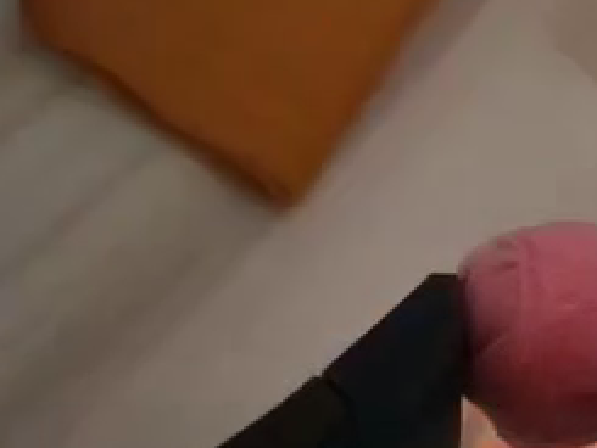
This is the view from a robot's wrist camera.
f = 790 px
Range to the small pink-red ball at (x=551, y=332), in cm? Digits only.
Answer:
9.2
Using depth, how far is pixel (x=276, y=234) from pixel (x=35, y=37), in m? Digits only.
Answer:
0.109
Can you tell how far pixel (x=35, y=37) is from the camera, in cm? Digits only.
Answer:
30.1
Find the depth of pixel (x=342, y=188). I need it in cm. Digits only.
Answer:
30.0
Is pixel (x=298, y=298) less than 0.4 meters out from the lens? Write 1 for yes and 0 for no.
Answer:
1
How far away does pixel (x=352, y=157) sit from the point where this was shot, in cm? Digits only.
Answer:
30.5
